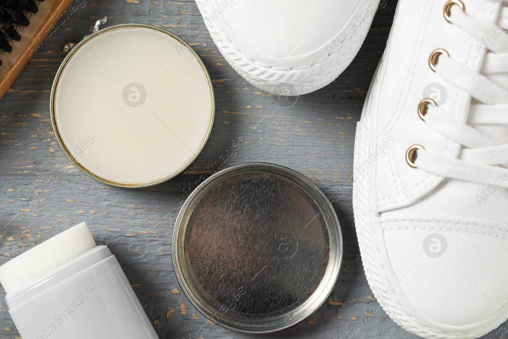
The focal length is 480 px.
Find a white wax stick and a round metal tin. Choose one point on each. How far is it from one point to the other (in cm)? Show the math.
White wax stick: pixel (45, 257), depth ≈ 19.9 cm
Round metal tin: pixel (256, 247), depth ≈ 21.8 cm
Difference across the image ≈ 8.9 cm
Depth difference = 21.8 - 19.9 = 1.9 cm
Total distance = √(difference across the image² + depth difference²) = √(8.9² + 1.9²) = 9.1 cm
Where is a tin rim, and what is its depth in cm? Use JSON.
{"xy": [283, 318], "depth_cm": 21.7}
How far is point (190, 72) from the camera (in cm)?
21.3
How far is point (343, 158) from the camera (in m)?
0.229
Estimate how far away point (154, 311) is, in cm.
22.6
